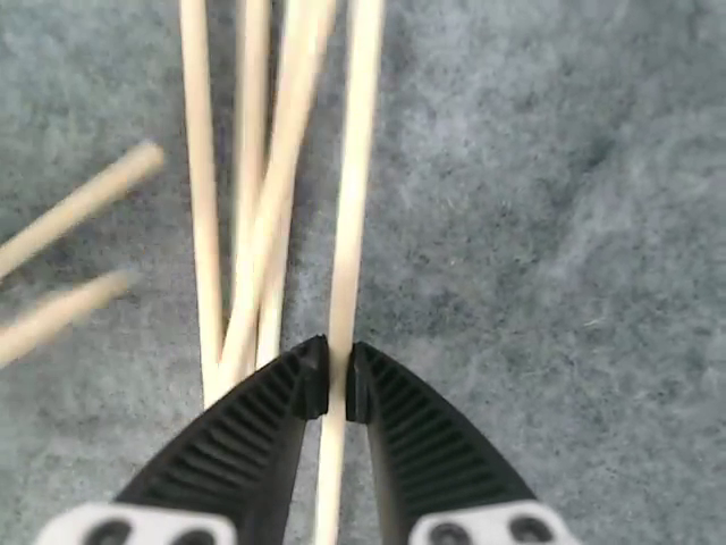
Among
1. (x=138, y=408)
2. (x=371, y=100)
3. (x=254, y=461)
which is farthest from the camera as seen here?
(x=138, y=408)

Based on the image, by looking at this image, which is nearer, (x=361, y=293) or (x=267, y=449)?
(x=267, y=449)

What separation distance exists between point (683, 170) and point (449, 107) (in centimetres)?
5.8

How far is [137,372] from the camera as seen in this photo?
138mm

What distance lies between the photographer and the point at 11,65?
0.419 ft

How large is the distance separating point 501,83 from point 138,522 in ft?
0.374

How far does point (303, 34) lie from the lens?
121mm

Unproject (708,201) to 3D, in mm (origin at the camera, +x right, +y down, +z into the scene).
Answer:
(81, -17, 124)

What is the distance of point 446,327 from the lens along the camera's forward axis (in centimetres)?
13.2

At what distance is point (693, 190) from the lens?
124 millimetres

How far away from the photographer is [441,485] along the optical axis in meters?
0.085

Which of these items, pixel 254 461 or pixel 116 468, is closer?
pixel 254 461

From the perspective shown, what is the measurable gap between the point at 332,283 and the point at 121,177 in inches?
2.37

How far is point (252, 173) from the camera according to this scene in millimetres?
126

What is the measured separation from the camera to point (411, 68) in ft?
0.403

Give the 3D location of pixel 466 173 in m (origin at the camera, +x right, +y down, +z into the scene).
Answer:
(0.023, -0.025, 0.126)

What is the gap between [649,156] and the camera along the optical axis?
123mm

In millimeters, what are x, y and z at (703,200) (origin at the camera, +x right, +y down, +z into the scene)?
(80, -18, 124)

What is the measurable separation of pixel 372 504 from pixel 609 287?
0.278 feet

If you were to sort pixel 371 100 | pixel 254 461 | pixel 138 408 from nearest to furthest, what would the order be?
pixel 254 461
pixel 371 100
pixel 138 408

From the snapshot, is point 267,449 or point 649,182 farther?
point 649,182

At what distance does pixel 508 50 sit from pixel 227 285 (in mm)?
91
